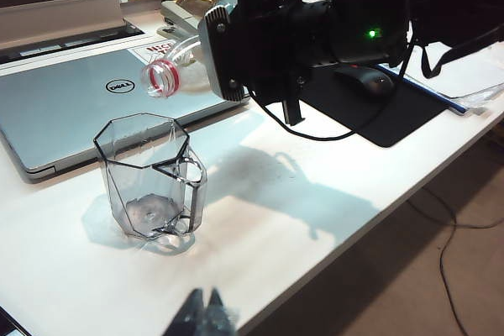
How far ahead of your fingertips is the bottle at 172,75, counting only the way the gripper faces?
approximately 0.265 meters
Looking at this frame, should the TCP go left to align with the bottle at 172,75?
yes
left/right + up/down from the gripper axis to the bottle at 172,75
0.056 meters to the left, then 0.026 meters down
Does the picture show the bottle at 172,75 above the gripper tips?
yes
